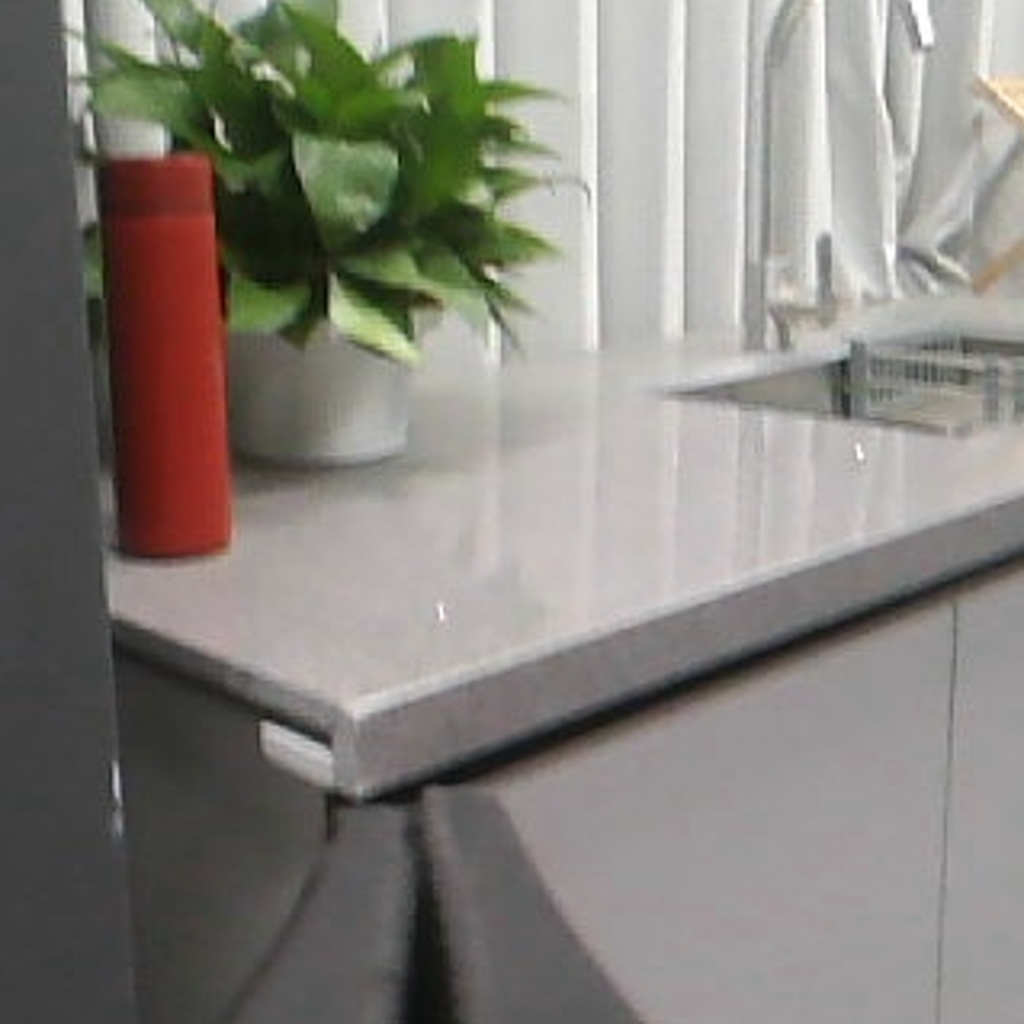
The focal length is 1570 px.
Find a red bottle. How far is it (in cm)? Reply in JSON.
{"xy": [168, 348], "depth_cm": 90.8}
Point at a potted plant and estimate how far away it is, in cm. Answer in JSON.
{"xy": [316, 184], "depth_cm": 104.1}
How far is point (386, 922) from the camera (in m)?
0.092
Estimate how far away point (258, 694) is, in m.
0.745
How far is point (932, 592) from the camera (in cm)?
103.9
